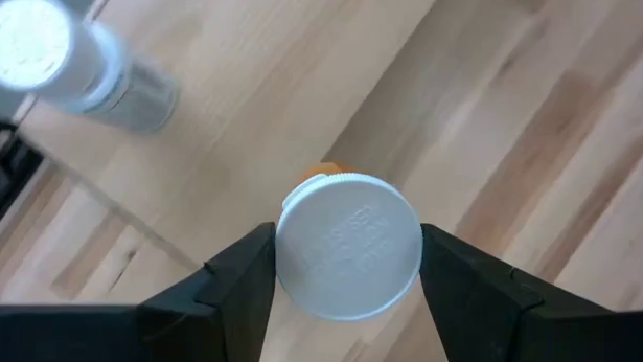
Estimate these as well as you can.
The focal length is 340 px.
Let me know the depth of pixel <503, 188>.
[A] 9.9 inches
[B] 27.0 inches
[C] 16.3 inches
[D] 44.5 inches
A
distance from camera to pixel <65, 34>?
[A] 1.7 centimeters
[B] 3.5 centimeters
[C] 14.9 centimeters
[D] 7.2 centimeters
C
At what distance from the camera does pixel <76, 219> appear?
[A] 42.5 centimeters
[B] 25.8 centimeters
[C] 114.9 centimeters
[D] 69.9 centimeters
B
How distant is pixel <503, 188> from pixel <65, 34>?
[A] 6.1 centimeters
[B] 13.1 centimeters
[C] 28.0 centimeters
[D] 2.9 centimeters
C
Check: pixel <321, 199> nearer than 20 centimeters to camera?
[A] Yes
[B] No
A
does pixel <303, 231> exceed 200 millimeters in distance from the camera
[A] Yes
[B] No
B
